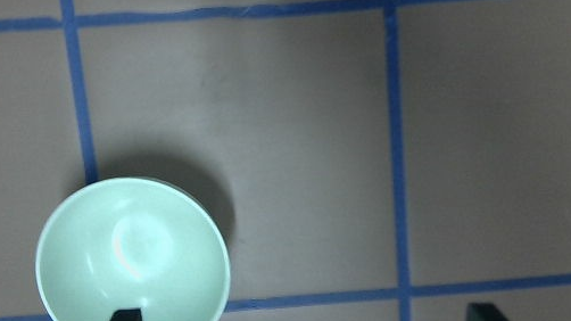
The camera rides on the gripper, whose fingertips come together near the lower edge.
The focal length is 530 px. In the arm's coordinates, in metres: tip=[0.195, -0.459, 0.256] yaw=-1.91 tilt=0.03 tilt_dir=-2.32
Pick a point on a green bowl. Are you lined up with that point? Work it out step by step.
Green bowl: at (129, 244)
Going straight down, the gripper lands at: (270, 159)
Error right in the image: about -0.112 m
Error up in the image: about -0.063 m
Image right, in the arm's axes = (cos(yaw), sin(yaw)) = (cos(-1.91), sin(-1.91)) = (-0.333, -0.943)
Image up, in the arm's axes = (-sin(yaw), cos(yaw)) = (0.943, -0.333)
Move = error right * image right + error up * image up = -0.112 * (-0.333, -0.943) + (-0.063) * (0.943, -0.333) = (-0.022, 0.127) m
Goal = tip + move = (0.195, -0.459) + (-0.022, 0.127) = (0.173, -0.332) m
Length of the move = sqrt((-0.022)^2 + 0.127^2) = 0.129 m
Lined up (within 0.02 m)? 0.129 >= 0.02, so no
